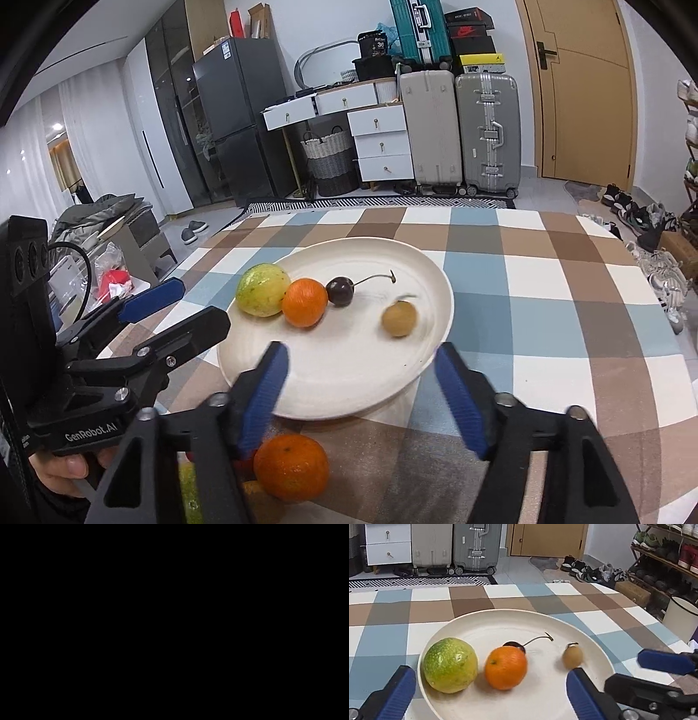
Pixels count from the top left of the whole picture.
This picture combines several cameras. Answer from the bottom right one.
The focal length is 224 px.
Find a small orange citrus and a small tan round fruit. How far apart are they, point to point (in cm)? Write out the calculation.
Small orange citrus: at (506, 667), depth ≈ 19.1 cm
Small tan round fruit: at (572, 657), depth ≈ 22.7 cm
Gap across the image ≈ 7.6 cm
Depth gap = 22.7 - 19.1 = 3.6 cm
Total distance = sqrt(gap across the image^2 + depth gap^2) = sqrt(7.6^2 + 3.6^2) = 8.4 cm
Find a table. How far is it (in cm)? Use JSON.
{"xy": [352, 634], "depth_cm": 25.8}
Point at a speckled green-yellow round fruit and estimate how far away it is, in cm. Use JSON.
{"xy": [450, 664], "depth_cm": 17.3}
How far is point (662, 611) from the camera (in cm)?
117.8
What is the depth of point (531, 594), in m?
0.412
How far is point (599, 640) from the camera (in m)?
0.297
